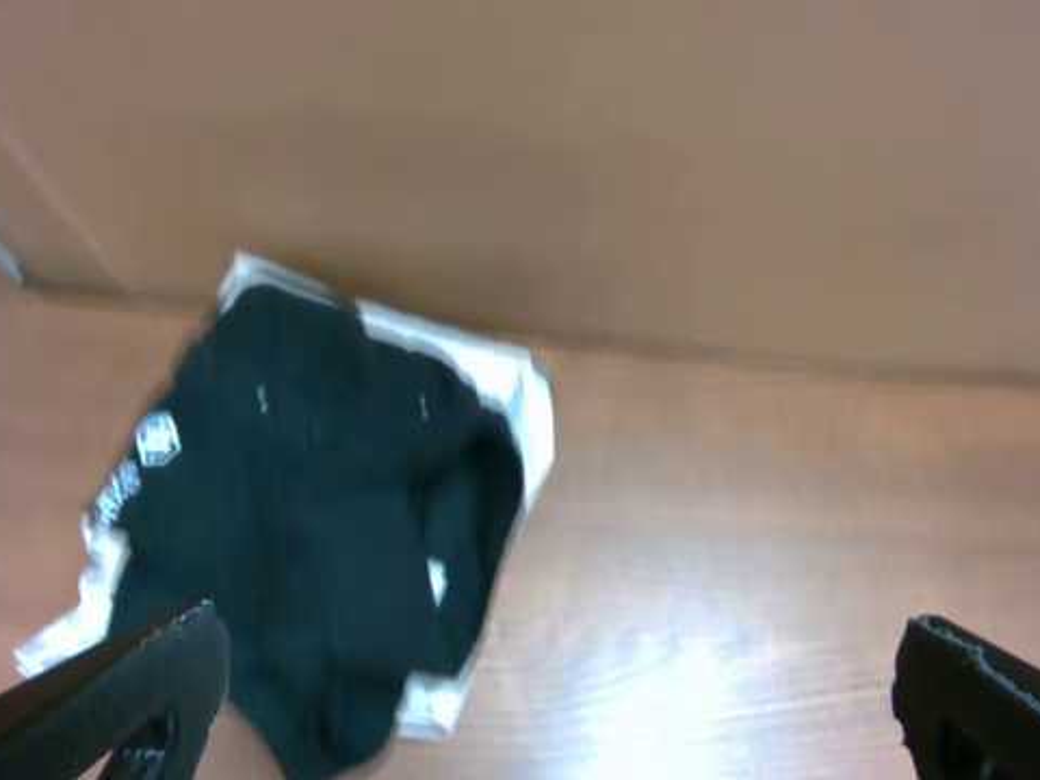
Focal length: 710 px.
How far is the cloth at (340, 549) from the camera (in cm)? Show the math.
Physical span ≈ 23.6 cm
Edge pixels: (158, 401), (469, 654)
Span in pixels = sqrt((469 - 158)^2 + (654 - 401)^2) = 401 px
Depth = focal length * physical span / span in pixels = 710 * 23.6 / 401 = 41.8 cm
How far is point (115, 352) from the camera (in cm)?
59.9
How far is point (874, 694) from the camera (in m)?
0.520
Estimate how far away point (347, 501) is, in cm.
40.7
